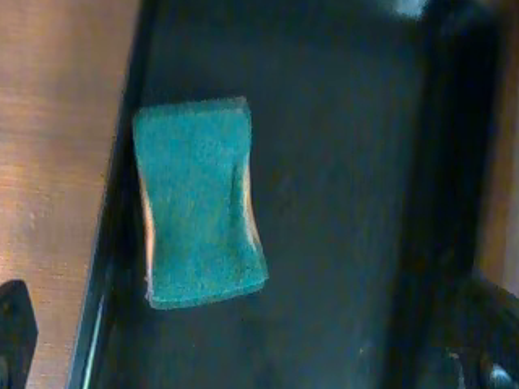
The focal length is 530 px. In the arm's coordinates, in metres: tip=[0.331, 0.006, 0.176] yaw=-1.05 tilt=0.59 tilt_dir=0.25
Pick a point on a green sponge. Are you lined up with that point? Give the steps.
Green sponge: pixel (198, 201)
Spot straight below the gripper: (188, 225)
Gap right in the picture ~ 0.005 m
Gap up in the picture ~ 0.011 m
Picture right, in the arm's axes = (cos(yaw), sin(yaw)) = (cos(-1.05), sin(-1.05)) = (0.498, -0.867)
Picture up, in the arm's axes = (-sin(yaw), cos(yaw)) = (0.867, 0.498)
Move = gap right * picture right + gap up * picture up = 0.005 * (0.498, -0.867) + 0.011 * (0.867, 0.498) = (0.012, 0.001) m
Target = tip + move = (0.331, 0.006) + (0.012, 0.001) = (0.343, 0.007) m
Distance to move = sqrt(0.012**2 + 0.001**2) = 0.012 m
Lined up (within 0.02 m)? 0.012 < 0.02, so yes
